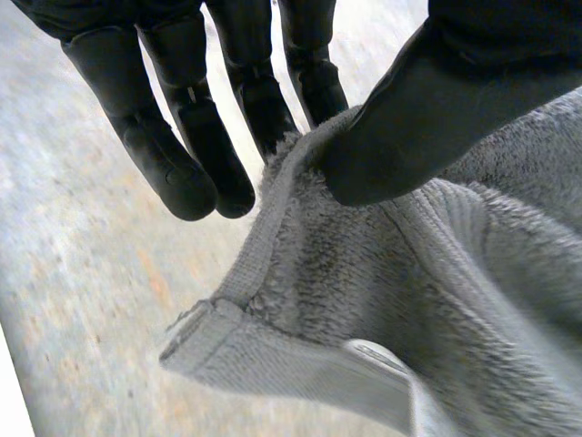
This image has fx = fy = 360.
Depth of point [29, 47] from the viewer? Round it. Spell it out.
Answer: Sixty-four centimetres
Depth of point [80, 255] from the viewer? Round it. Spell it out.
Answer: Fifty-two centimetres
Depth of point [359, 29] from the viewer? Round it. Spell it out.
Answer: Seventy-seven centimetres
Depth of point [55, 320] from the viewer? Round it. Spell it out.
Answer: Forty-eight centimetres
Depth of point [112, 142] from the viewer? Round it. Spell it out.
Answer: Sixty centimetres
Depth of point [44, 384] from the viewer? Round it. Spell it out.
Answer: Forty-six centimetres
